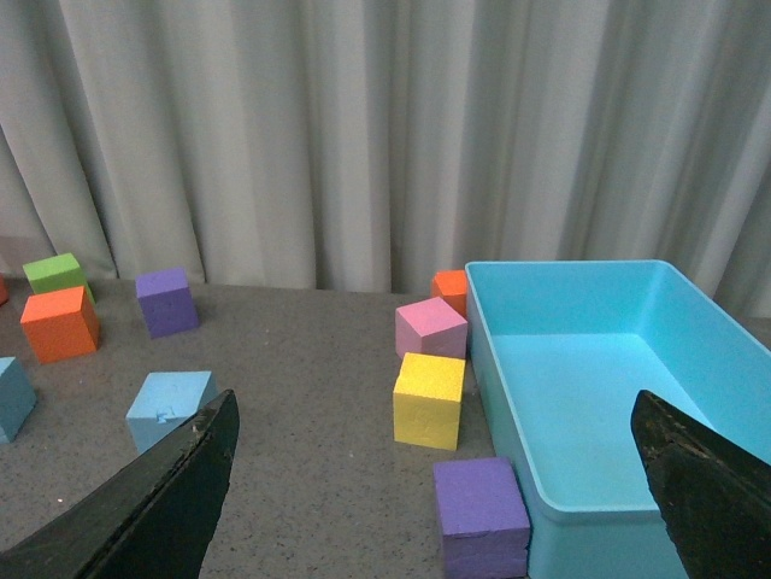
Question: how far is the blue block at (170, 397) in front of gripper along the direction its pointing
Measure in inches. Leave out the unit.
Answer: 9.5

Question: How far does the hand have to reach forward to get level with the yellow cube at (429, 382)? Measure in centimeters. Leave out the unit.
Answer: 25.6

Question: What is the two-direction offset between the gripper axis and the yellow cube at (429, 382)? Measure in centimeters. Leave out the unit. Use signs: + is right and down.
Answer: (3.0, 21.2)

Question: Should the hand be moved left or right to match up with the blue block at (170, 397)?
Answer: left

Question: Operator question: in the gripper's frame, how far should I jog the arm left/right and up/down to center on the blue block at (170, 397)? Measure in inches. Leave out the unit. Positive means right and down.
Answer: (-7.8, 8.6)

